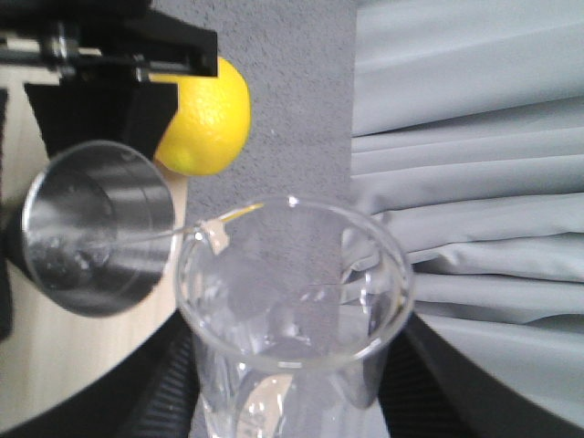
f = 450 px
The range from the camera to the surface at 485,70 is 54.6 cm.
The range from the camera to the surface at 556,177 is 48.2 cm.
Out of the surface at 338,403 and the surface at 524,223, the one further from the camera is the surface at 524,223.
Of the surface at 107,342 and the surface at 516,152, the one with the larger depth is the surface at 516,152.
